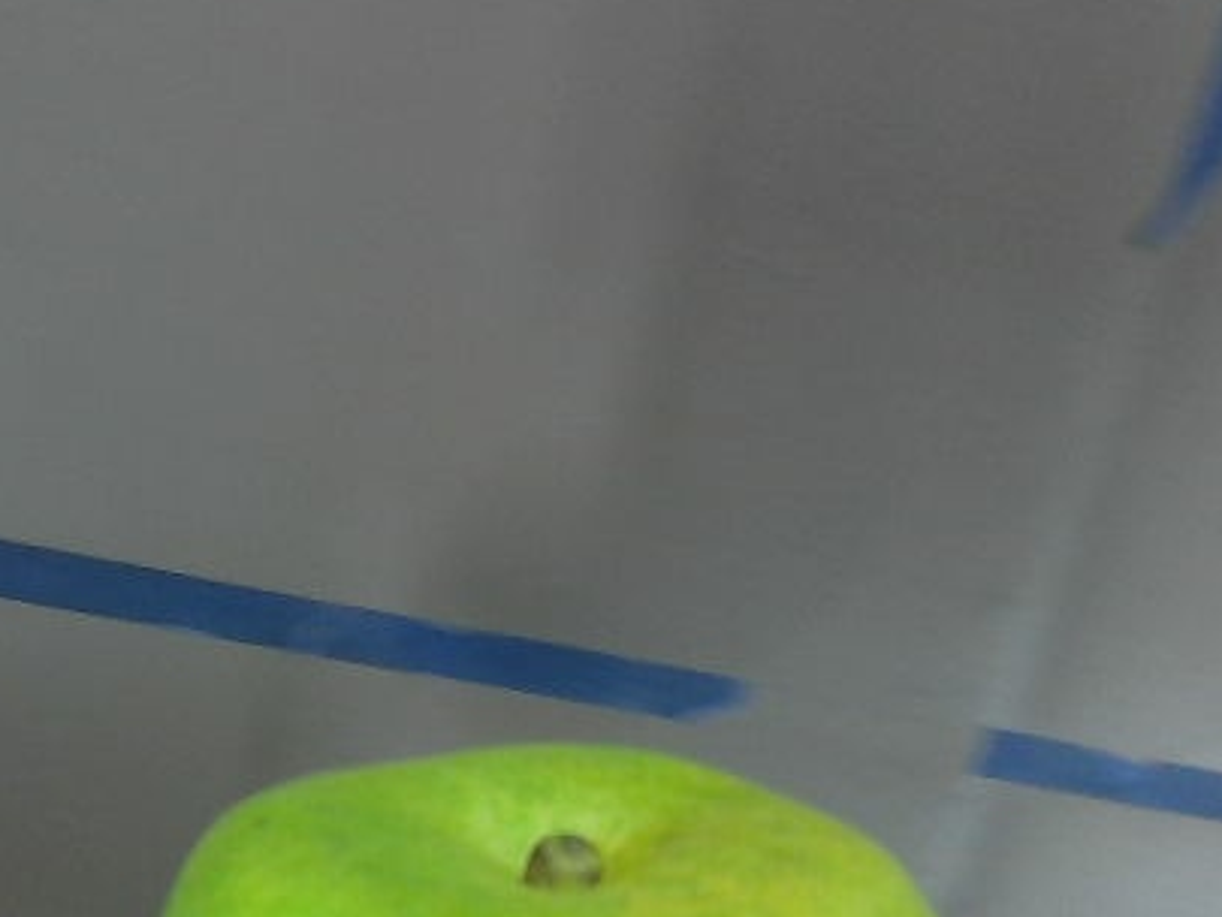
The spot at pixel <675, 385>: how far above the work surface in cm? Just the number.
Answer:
0.0
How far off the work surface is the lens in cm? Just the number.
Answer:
24.5
